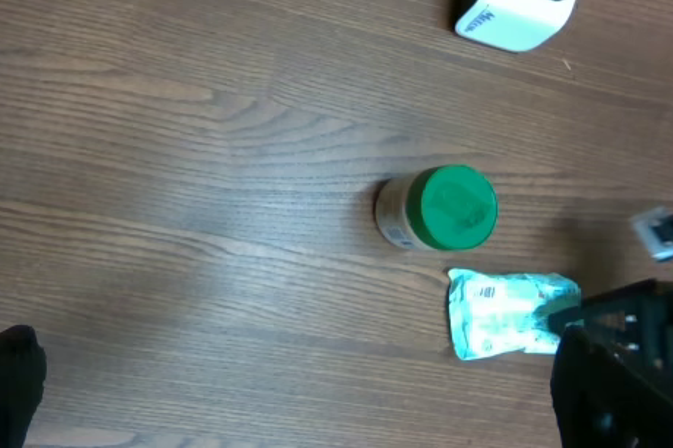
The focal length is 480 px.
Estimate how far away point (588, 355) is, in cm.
8.3
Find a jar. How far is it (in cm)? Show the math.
Location: (438, 204)
Opposite edges: (375, 207), (498, 207)
Span in the image = 498 - 375 = 123 px
Physical span: about 9.8 cm
Distance = focal length * physical span / span in the image = 480 * 9.8 / 123 = 38.2 cm
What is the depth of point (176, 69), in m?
0.407
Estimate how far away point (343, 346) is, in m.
0.413
